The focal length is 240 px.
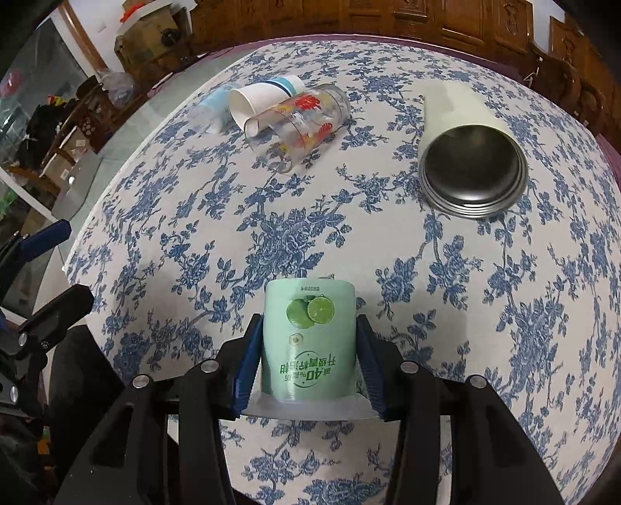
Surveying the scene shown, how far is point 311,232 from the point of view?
19.5 centimetres

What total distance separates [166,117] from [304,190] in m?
0.443

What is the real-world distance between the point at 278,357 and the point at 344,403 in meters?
0.035

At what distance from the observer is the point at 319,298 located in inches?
4.01

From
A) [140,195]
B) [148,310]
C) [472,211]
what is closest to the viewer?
[472,211]

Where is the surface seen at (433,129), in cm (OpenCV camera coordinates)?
(8.6, -9.2, 13.1)

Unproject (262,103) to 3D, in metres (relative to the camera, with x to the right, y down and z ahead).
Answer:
(-0.053, -0.179, 0.224)

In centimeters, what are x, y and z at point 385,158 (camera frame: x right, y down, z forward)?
(7.6, -10.3, 21.4)

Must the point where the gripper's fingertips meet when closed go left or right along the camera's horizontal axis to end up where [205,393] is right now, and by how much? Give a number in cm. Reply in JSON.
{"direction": "left", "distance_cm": 3.4}

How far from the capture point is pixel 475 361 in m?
0.129

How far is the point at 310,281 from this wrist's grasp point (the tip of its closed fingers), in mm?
36

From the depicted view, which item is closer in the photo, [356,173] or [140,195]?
[356,173]

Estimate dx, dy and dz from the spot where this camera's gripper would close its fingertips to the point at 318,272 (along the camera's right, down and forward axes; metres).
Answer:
(0.006, -0.029, 0.051)

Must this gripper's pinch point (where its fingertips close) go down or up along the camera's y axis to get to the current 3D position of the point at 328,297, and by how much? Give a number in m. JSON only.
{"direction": "up", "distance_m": 0.021}

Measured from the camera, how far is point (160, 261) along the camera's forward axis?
0.715ft

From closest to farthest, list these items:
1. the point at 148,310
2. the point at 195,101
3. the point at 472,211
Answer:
1. the point at 472,211
2. the point at 148,310
3. the point at 195,101

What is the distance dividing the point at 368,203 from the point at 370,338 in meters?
0.131

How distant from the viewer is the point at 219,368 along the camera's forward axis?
0.075m

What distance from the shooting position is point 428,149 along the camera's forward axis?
135 mm

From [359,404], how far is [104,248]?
0.377 meters

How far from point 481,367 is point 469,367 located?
11mm

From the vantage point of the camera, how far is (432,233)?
0.571 ft

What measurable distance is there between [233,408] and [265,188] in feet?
0.654

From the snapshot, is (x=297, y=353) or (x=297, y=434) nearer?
(x=297, y=353)

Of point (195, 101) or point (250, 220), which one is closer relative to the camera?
point (250, 220)

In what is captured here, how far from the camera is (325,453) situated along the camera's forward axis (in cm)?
12.5

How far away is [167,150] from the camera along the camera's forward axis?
31.5cm
